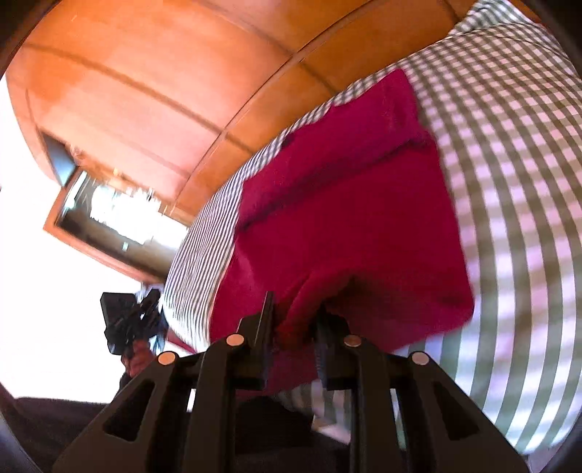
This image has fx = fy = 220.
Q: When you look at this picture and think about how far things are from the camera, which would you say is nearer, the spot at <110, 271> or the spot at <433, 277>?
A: Closer: the spot at <433, 277>
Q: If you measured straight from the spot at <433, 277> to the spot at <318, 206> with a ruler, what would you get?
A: They're about 17.9 cm apart.
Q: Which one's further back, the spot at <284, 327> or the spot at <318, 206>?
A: It's the spot at <318, 206>.
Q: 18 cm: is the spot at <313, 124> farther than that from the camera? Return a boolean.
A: True
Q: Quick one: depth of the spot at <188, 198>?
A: About 113.4 cm from the camera.
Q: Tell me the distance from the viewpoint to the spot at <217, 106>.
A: That's 57.7 cm.
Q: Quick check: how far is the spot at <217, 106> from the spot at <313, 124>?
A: Around 40.1 cm.
